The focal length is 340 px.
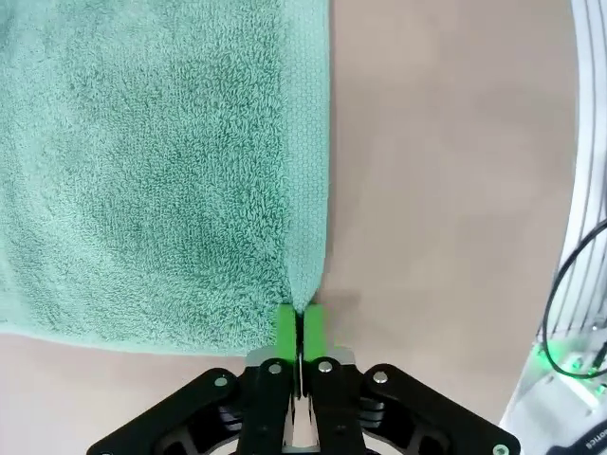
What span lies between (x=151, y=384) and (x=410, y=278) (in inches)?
5.93

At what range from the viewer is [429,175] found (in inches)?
5.53

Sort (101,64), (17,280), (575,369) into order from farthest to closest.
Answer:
(575,369), (17,280), (101,64)

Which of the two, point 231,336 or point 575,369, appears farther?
point 575,369

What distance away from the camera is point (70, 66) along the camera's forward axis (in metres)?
0.117

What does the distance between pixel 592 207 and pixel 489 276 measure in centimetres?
27.3

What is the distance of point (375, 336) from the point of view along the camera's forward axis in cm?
16.2

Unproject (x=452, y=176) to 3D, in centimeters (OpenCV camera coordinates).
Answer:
(6.6, -2.5, 14.1)

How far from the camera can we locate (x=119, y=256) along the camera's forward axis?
0.474ft

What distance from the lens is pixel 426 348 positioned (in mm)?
166

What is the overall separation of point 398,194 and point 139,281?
12.4 cm

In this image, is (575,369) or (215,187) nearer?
(215,187)

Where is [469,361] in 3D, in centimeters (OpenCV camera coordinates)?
(9.5, 7.3, 17.1)

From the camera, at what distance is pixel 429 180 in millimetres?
141

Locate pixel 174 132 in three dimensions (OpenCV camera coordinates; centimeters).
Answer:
(-5.2, -4.1, 12.9)

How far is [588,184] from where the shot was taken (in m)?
0.281

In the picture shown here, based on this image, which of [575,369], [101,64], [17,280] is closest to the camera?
[101,64]

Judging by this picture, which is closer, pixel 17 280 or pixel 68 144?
pixel 68 144

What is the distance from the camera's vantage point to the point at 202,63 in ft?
0.398

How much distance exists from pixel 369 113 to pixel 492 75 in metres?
0.063

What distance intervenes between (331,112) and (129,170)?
0.088 meters

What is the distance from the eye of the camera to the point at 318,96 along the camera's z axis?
12.8cm

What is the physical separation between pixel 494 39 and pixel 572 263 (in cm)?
31.2
